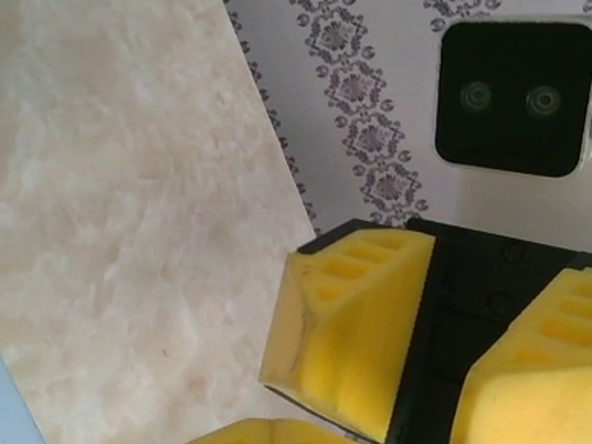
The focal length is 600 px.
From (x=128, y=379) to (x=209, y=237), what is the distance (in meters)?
0.148

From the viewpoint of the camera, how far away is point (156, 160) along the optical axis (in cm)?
45.0

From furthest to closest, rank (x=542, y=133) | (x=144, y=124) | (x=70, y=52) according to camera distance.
(x=144, y=124) → (x=70, y=52) → (x=542, y=133)

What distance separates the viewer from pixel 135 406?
1.220 feet

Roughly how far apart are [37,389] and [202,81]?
0.312 m

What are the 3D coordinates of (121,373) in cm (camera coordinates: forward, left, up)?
(36.8, 10.9, -9.4)

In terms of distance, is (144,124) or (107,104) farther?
(144,124)

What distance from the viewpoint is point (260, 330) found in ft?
1.694

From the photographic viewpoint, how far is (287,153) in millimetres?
724

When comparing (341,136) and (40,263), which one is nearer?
(40,263)

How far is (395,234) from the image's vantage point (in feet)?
0.537

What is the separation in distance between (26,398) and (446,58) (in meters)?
0.267

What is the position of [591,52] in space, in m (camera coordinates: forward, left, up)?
(0.156, -0.075, 0.043)

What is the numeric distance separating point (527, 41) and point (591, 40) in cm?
1.6

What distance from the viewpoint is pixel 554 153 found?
0.167 m

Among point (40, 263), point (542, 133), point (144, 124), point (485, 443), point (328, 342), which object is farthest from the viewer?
point (144, 124)

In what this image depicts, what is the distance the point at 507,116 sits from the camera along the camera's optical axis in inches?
6.74

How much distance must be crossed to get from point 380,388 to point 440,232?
5.5 centimetres

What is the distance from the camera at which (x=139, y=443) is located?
367 mm

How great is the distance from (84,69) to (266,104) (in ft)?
1.068

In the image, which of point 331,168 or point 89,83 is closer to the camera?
point 89,83

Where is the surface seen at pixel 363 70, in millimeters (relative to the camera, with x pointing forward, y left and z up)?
(661, -73, 165)

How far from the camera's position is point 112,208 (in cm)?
39.7
